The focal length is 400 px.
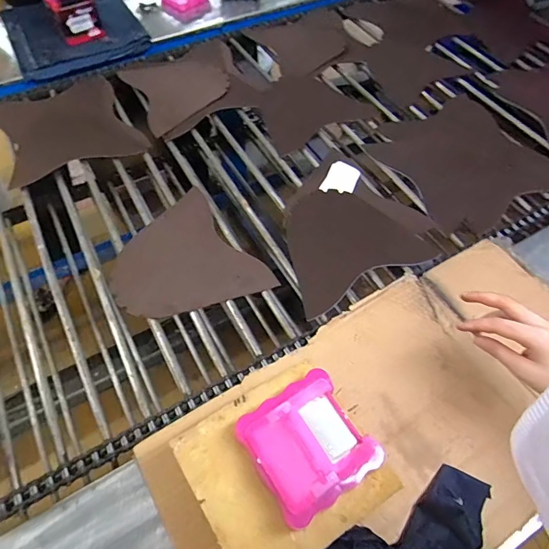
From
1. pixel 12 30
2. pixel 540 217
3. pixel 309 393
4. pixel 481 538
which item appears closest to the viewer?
pixel 309 393

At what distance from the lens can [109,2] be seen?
3.455ft

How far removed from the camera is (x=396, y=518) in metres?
0.46

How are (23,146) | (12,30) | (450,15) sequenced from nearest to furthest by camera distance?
(23,146), (12,30), (450,15)

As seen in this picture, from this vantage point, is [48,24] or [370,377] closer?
[370,377]

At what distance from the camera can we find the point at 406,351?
1.819 feet

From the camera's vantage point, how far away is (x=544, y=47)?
0.90 meters

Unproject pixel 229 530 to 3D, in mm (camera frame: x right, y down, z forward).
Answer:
(-41, 235, 370)

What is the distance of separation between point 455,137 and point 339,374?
0.57 metres

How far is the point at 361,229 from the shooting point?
0.69 metres

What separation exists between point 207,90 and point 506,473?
0.88 metres

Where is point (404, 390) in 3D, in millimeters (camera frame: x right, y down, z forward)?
(170, 153, 529)

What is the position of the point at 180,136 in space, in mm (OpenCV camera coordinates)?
(-191, -279, 817)

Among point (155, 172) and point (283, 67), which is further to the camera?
point (283, 67)

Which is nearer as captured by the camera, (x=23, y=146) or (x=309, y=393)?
(x=309, y=393)

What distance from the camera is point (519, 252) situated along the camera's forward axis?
648 millimetres

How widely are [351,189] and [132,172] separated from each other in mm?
414

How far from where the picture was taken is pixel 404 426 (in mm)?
507

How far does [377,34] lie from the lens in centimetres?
102.7

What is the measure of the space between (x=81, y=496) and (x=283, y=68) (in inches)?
38.60

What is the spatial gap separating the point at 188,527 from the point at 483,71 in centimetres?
107.1

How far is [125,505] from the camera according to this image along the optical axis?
47.0 centimetres

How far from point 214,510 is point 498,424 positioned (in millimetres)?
361
